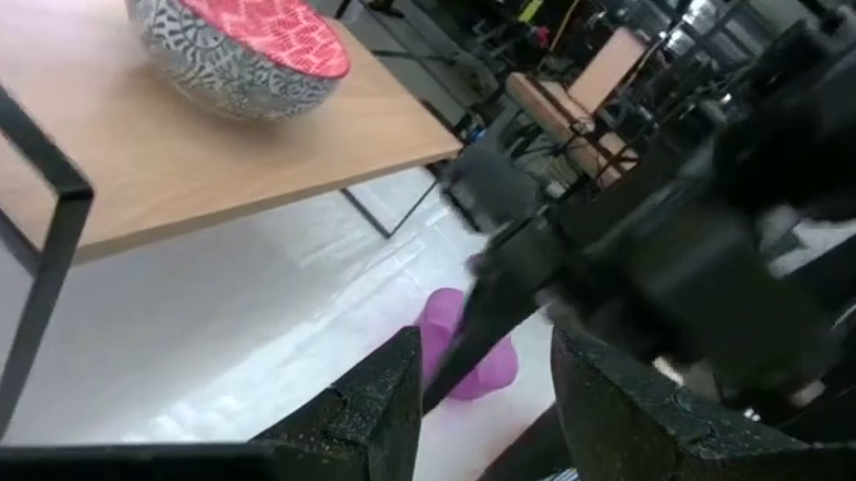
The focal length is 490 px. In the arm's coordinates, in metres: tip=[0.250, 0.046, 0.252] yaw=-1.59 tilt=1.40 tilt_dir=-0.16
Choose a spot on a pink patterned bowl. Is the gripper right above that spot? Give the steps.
Pink patterned bowl: at (248, 50)
Going straight down, the gripper lands: below the image
Error right in the image ~ -0.105 m
Error up in the image ~ 0.169 m
Image right, in the arm's axes = (cos(yaw), sin(yaw)) = (cos(-1.59), sin(-1.59)) = (-0.019, -1.000)
Image up, in the arm's axes = (-sin(yaw), cos(yaw)) = (1.000, -0.019)
Move = error right * image right + error up * image up = -0.105 * (-0.019, -1.000) + 0.169 * (1.000, -0.019) = (0.171, 0.102) m
Goal = tip + move = (0.250, 0.046) + (0.171, 0.102) = (0.421, 0.148) m
Length of the move = sqrt(0.171**2 + 0.102**2) = 0.199 m
Lined up (within 0.02 m)? 0.199 >= 0.02, so no
